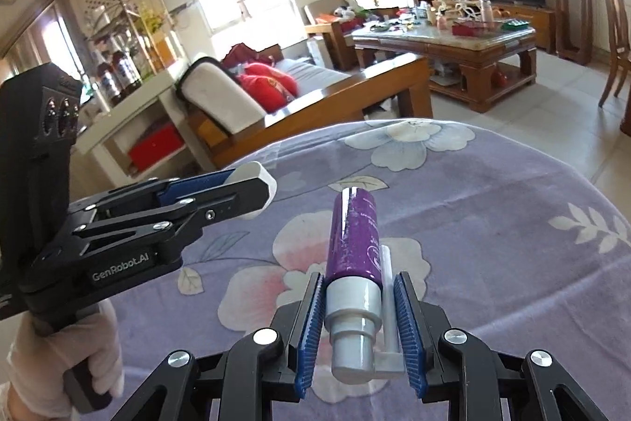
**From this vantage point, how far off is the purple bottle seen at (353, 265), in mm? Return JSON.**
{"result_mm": 111}

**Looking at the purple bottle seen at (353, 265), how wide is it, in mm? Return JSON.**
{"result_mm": 21}

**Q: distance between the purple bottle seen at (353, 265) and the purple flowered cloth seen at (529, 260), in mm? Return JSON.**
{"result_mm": 126}

